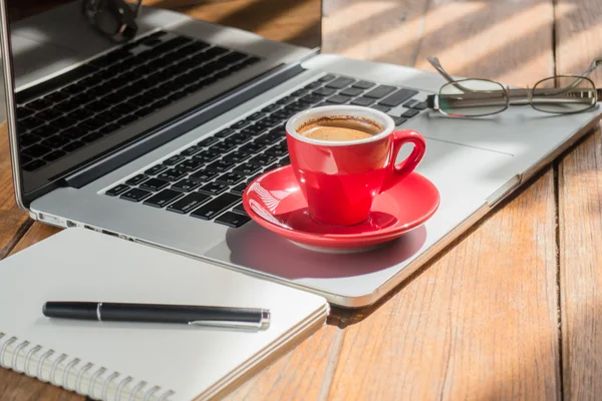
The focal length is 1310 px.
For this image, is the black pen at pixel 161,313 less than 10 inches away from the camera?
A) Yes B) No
B
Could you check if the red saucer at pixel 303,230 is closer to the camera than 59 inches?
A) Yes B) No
A
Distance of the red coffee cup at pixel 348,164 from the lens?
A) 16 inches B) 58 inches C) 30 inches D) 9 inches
C
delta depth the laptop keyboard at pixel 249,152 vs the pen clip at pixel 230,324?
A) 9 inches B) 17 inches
A
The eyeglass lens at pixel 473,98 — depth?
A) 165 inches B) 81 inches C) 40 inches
C
